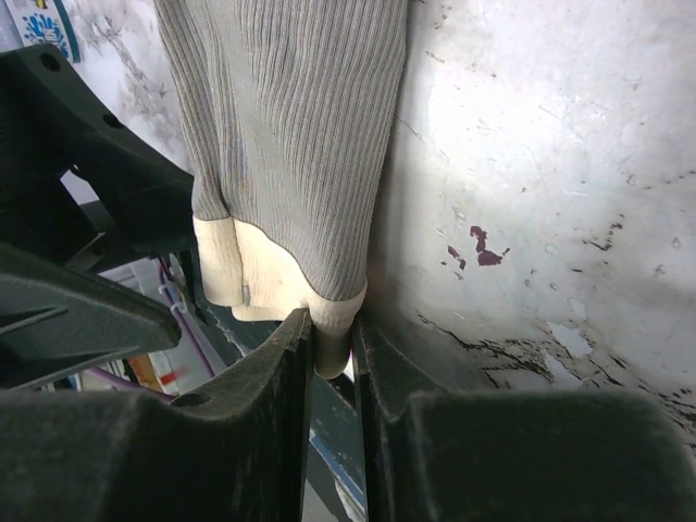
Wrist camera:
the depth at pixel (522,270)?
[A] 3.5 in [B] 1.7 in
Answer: A
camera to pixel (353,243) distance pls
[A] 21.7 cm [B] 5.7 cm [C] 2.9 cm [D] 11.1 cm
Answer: D
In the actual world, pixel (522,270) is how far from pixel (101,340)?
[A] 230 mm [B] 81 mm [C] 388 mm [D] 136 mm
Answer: D
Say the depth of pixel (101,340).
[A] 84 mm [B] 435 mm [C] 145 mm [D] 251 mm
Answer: C
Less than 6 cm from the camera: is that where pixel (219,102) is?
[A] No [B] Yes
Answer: A
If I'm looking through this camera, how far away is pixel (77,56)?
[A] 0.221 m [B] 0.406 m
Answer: B
